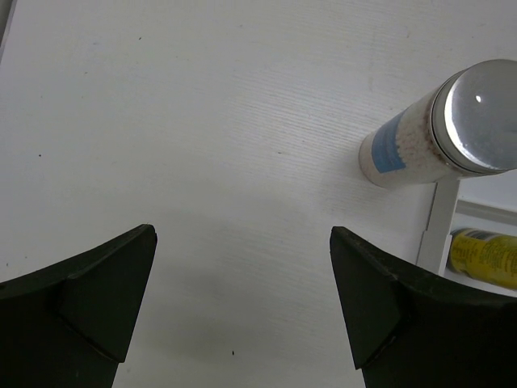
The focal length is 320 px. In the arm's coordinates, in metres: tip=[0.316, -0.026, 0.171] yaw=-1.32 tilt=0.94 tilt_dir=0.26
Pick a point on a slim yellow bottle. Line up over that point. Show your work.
Slim yellow bottle: at (483, 255)
Where the gripper would land: (249, 224)
Gap right in the picture ≈ 0.183 m
Gap up in the picture ≈ -0.021 m
Picture right, in the arm's axes = (cos(yaw), sin(yaw)) = (cos(-1.32), sin(-1.32)) = (0.248, -0.969)
Picture up, in the arm's axes = (-sin(yaw), cos(yaw)) = (0.969, 0.248)
Move = gap right × picture right + gap up × picture up = 0.183 × (0.248, -0.969) + (-0.021) × (0.969, 0.248) = (0.025, -0.183) m
New position = tip + move = (0.316, -0.026) + (0.025, -0.183) = (0.341, -0.209) m
Distance to move = √(0.025² + (-0.183)²) = 0.185 m
Lined up to begin with (within 0.02 m)? 0.185 ≥ 0.02, so no
